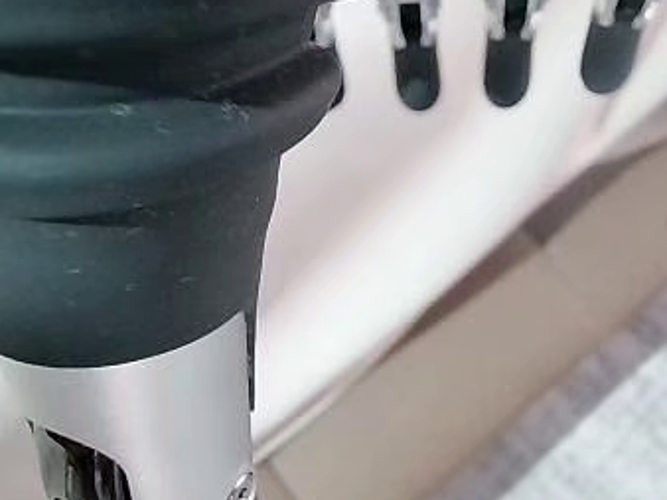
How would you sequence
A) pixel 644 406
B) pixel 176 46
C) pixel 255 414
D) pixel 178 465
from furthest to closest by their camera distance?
pixel 644 406, pixel 255 414, pixel 178 465, pixel 176 46

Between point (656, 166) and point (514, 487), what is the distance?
0.26 meters

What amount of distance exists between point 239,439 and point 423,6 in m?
0.12

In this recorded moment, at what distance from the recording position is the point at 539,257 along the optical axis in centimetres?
36.0

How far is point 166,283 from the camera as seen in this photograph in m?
0.07

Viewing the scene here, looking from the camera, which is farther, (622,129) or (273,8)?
(622,129)

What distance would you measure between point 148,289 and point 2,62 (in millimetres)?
25

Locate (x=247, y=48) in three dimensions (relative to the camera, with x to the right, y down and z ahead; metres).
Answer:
(-0.008, -0.019, 0.062)

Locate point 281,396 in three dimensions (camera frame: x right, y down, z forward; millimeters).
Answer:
(-25, 73, 317)

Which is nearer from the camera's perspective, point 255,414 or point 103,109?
point 103,109

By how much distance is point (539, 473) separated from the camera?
468 millimetres

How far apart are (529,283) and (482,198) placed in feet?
0.23

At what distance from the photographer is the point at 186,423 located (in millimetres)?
80

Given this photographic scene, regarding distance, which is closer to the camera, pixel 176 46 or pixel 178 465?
pixel 176 46

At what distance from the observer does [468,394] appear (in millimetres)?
335

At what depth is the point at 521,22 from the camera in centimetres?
16.7

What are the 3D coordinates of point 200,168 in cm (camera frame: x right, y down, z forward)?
(-1.3, -0.8, 6.3)

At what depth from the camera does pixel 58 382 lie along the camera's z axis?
7.6 cm

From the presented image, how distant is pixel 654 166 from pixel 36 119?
39.5 centimetres

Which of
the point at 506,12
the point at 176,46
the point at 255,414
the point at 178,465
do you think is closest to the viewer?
the point at 176,46

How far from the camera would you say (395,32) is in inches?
6.35

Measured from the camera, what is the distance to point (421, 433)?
1.076 feet

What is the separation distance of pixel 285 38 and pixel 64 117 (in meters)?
0.02
